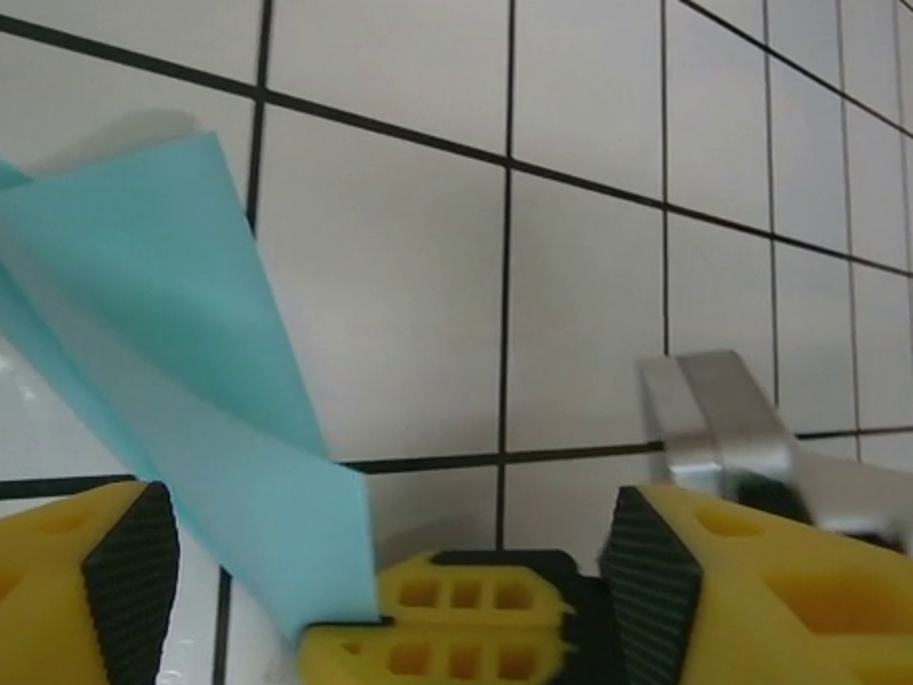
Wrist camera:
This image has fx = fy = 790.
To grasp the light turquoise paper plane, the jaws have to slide left.
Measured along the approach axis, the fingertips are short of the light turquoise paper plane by 9.3 centimetres.
